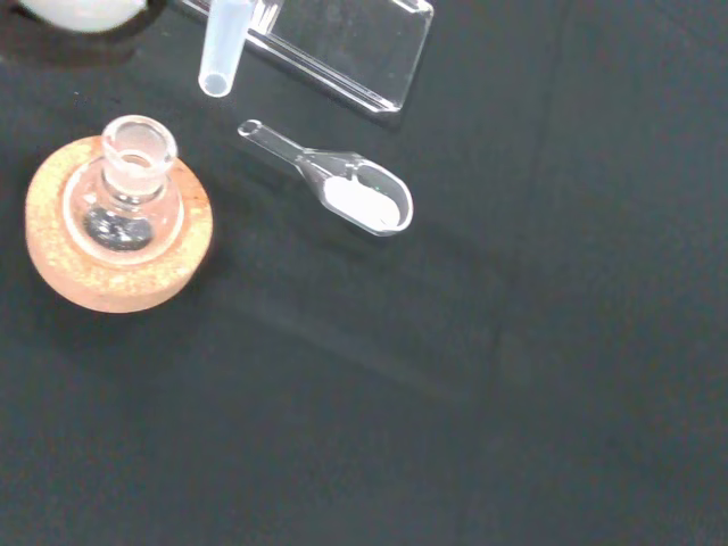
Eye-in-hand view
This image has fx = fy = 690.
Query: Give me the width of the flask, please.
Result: 0.048 meters
